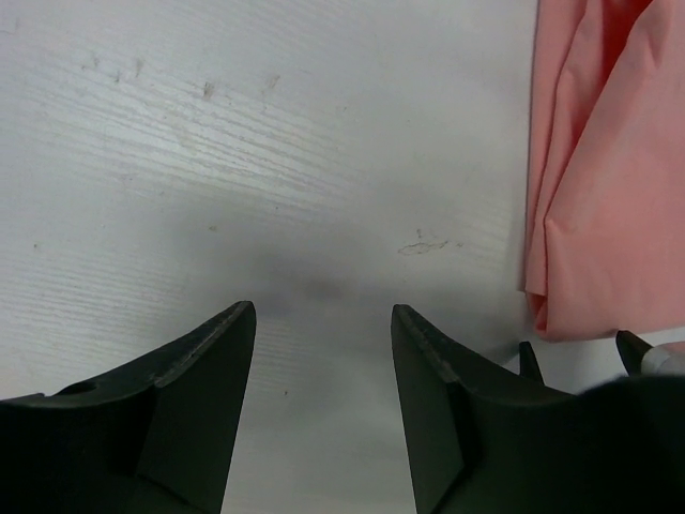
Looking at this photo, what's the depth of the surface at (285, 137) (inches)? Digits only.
7.9
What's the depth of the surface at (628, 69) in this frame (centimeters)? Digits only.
18.9
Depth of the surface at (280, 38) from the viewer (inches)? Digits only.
7.6
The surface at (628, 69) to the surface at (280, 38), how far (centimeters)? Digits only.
16.0
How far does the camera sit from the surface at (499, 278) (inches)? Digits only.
9.6
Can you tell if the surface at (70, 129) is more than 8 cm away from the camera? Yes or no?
yes
